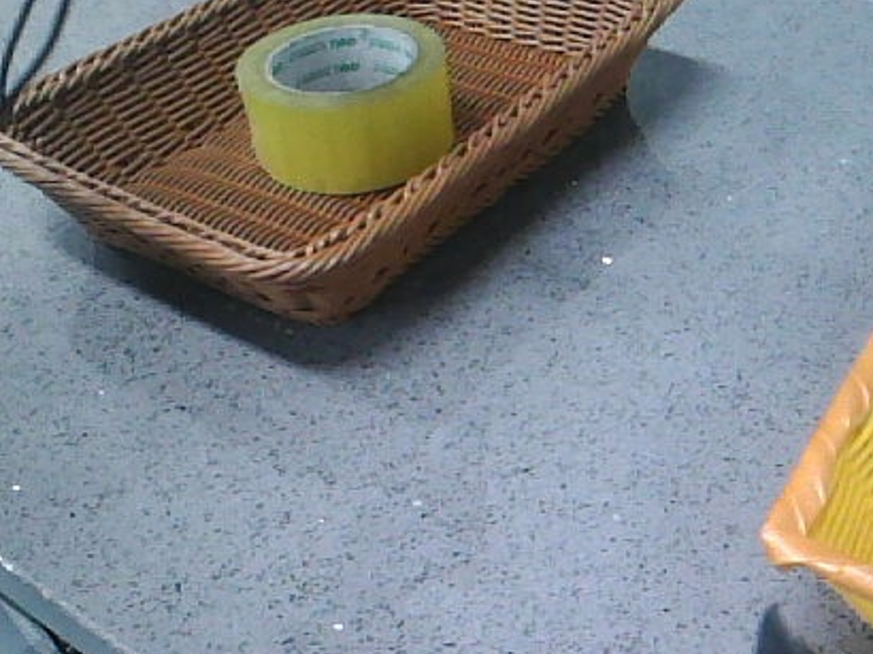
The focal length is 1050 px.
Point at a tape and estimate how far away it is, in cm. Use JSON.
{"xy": [320, 96], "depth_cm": 52.8}
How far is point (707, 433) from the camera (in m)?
0.440
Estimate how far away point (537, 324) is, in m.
0.496
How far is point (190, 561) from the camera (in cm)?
40.7
